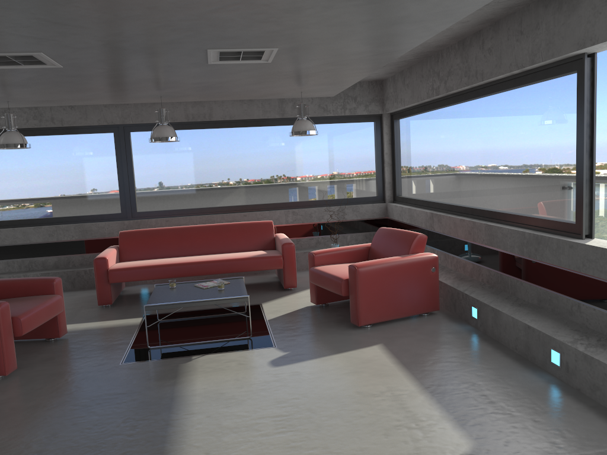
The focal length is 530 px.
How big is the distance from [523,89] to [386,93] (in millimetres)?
3581

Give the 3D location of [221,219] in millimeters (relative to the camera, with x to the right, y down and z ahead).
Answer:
(-1325, -129, 8482)

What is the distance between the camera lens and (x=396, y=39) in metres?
4.14

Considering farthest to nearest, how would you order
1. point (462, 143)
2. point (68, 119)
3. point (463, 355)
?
point (68, 119) > point (462, 143) > point (463, 355)

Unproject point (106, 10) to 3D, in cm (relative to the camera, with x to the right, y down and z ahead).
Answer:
(-113, -124, 301)

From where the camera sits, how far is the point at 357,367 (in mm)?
4391

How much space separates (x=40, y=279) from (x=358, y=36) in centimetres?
399

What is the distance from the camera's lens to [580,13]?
158 inches

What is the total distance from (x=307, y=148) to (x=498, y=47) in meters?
4.05

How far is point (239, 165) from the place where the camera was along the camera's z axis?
28.2 feet

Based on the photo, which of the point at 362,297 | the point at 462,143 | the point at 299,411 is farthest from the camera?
the point at 462,143

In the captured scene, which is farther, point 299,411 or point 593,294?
point 593,294

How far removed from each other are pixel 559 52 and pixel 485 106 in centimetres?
159

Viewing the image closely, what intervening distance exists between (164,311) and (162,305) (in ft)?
4.72

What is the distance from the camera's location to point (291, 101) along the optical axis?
846 cm

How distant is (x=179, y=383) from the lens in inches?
168

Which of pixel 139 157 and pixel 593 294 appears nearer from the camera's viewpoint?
pixel 593 294

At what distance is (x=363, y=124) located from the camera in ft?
29.0

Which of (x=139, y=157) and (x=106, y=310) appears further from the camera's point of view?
(x=139, y=157)

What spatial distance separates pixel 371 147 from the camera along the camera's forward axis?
8916 mm

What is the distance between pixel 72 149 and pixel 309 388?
6.01 m

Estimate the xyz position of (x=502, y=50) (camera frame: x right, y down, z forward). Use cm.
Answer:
(193, -171, 509)

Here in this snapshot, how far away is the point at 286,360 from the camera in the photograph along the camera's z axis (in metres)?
4.62
